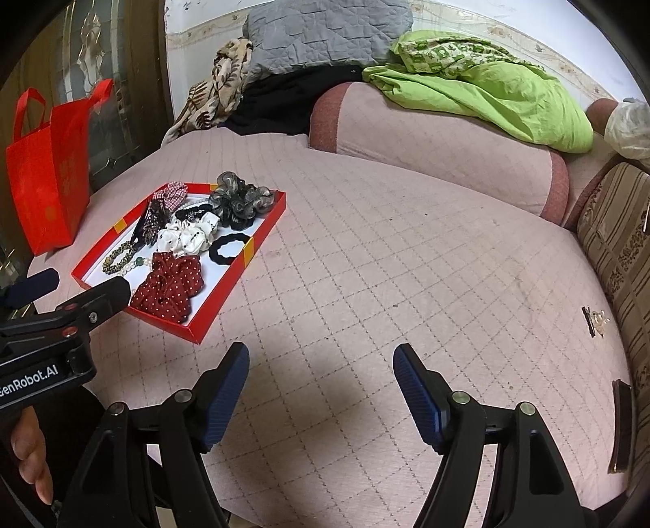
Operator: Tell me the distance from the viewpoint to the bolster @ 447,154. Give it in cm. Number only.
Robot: 51.6
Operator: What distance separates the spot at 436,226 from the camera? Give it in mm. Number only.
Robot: 379
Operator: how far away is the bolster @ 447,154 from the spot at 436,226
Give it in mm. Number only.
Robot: 296
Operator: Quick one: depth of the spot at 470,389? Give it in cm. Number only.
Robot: 19.6
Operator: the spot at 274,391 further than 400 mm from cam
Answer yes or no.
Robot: No.
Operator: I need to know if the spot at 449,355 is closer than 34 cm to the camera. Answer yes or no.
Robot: Yes.
